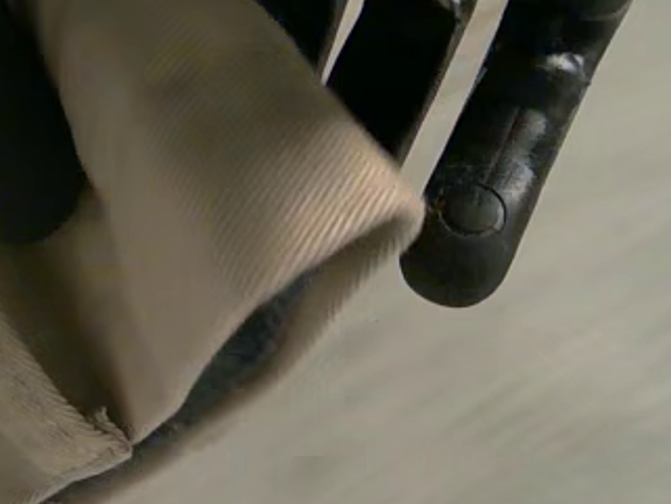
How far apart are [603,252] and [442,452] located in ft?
0.63

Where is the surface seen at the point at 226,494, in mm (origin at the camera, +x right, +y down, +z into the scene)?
(-73, 163, 543)

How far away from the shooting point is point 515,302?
615mm

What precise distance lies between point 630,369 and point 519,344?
0.08m

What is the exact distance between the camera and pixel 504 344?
23.82 inches

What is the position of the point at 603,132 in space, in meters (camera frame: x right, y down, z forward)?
(0.199, -0.090, 0.665)

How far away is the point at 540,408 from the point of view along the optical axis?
595 mm

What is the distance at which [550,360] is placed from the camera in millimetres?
607

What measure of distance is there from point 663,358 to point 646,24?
0.27 meters

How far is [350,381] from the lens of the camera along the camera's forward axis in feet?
1.90

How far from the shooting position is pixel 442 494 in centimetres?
56.7

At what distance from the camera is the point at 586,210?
64.5cm

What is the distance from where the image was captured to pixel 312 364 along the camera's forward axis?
578 millimetres

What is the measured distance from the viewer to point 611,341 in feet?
2.03

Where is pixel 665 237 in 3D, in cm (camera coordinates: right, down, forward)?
(23.9, -1.0, 64.9)
